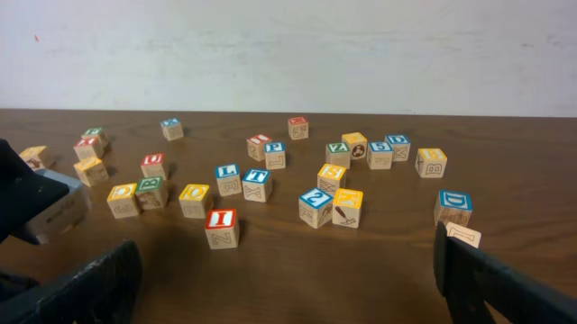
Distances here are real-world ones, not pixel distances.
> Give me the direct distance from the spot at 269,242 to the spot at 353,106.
Straight line: 0.37 m.
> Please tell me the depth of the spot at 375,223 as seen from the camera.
Approximately 0.34 m.
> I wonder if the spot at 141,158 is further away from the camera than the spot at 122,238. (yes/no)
Yes.
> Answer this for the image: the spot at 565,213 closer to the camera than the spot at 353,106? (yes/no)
Yes.
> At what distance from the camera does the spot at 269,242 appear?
Its depth is about 0.32 m.
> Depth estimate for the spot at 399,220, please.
Approximately 0.34 m.
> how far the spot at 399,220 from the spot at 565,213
Around 0.19 m, point to point.
